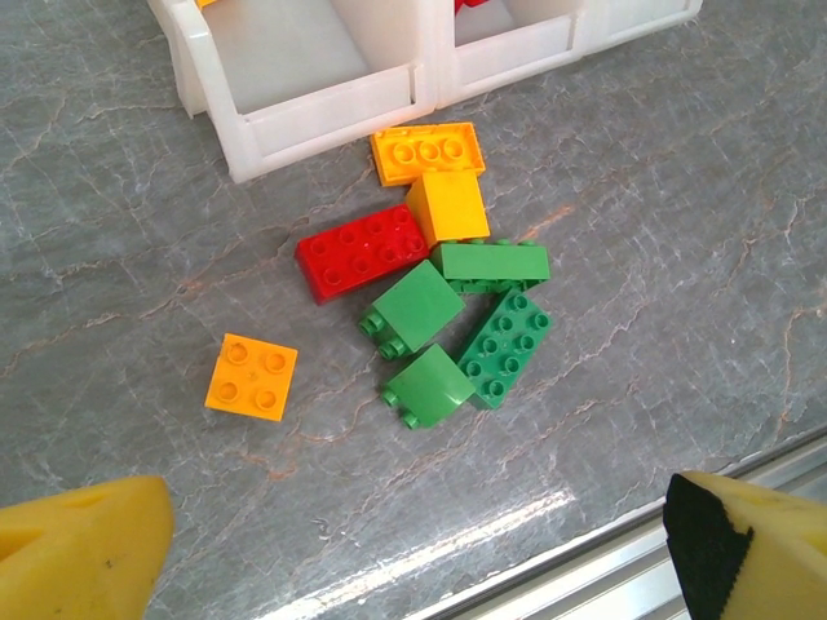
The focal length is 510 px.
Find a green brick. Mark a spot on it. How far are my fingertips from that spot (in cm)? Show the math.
Where the fingertips would meet: at (413, 499), depth ~ 9.4 cm
Green brick: at (420, 304), depth ~ 25.2 cm
Forward = object depth - fingertip depth = 25.2 - 9.4 = 15.8 cm
Right of the fingertips ~ 0.5 cm
Down from the fingertips ~ -3.8 cm
Distance = sqrt(forward**2 + right**2 + down**2) = sqrt(15.8**2 + 0.5**2 + (-3.8)**2) = 16.3 cm
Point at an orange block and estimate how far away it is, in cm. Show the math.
Location: (253, 368)
Edge pixels: (214, 369), (288, 387)
Apparent span = sqrt((288 - 214)**2 + (387 - 369)**2) = 76 px
Physical span ~ 3.1 cm
Depth = focal length * physical span / apparent span = 510 * 3.1 / 76 = 20.8 cm
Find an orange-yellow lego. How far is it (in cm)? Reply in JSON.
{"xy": [406, 151], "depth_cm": 29.4}
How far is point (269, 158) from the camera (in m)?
0.24
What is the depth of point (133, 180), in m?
0.25
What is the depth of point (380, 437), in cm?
26.4
